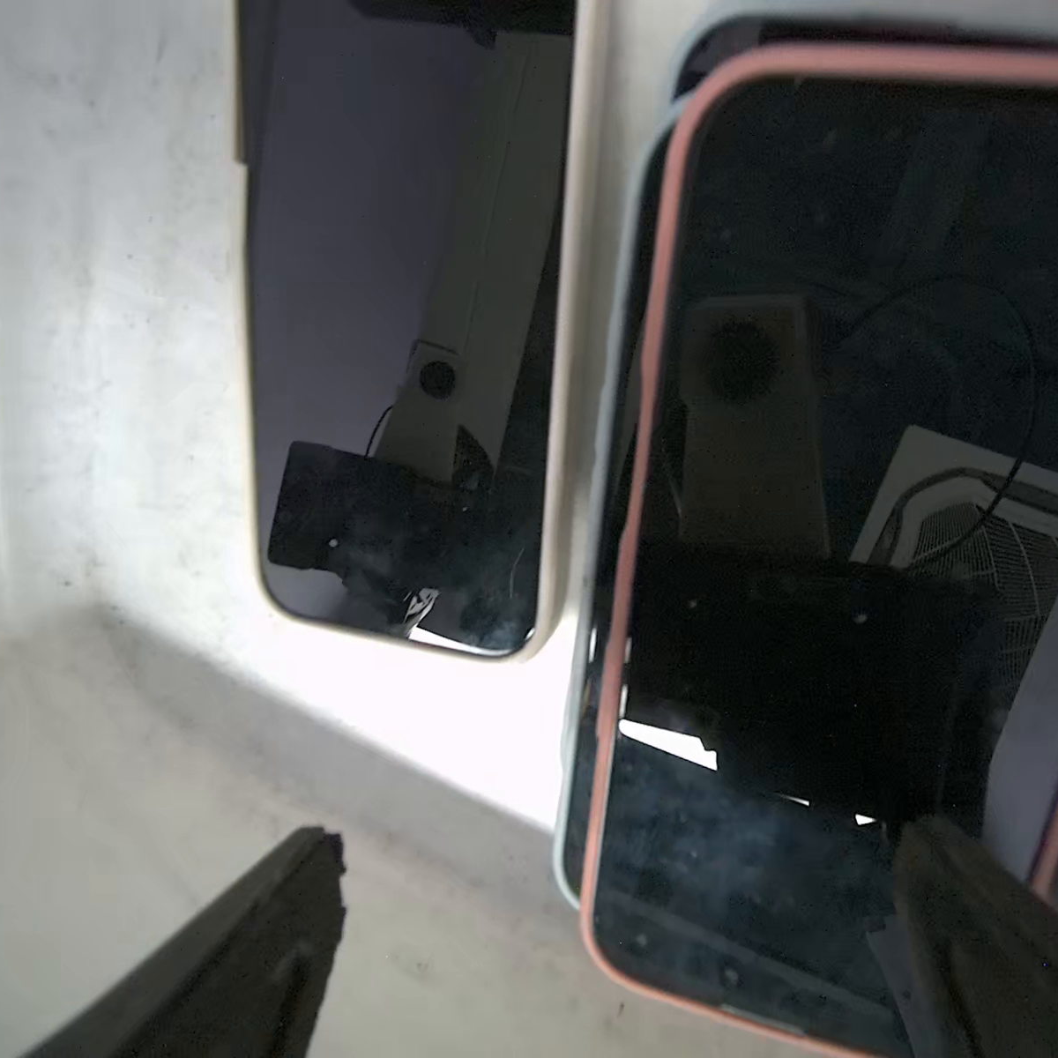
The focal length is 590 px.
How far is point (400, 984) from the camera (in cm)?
14.4
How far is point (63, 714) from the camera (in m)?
0.167
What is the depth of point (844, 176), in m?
0.090
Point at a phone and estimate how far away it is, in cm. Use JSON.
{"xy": [963, 240], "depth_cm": 8.8}
